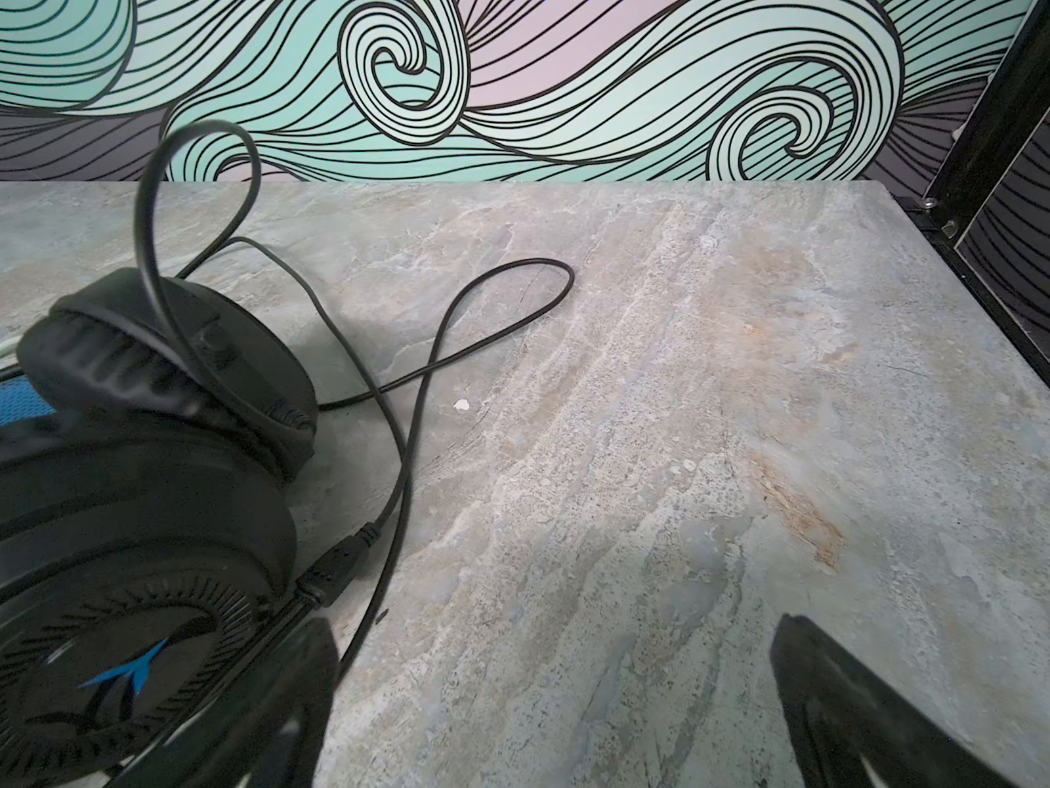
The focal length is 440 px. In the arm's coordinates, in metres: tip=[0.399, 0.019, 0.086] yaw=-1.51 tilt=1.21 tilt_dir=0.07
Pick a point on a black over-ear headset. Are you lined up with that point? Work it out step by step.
Black over-ear headset: at (100, 529)
Spot straight below the gripper: (553, 714)
Error right in the picture ≈ -0.111 m
Error up in the picture ≈ 0.024 m
Picture right, in the arm's axes = (cos(yaw), sin(yaw)) = (cos(-1.51), sin(-1.51)) = (0.061, -0.998)
Picture up, in the arm's axes = (-sin(yaw), cos(yaw)) = (0.998, 0.061)
Move = error right × picture right + error up × picture up = -0.111 × (0.061, -0.998) + 0.024 × (0.998, 0.061) = (0.017, 0.112) m
Target = tip + move = (0.399, 0.019) + (0.017, 0.112) = (0.416, 0.131) m
Length of the move = √(0.017² + 0.112²) = 0.113 m
Lined up (within 0.02 m)? 0.113 ≥ 0.02, so no
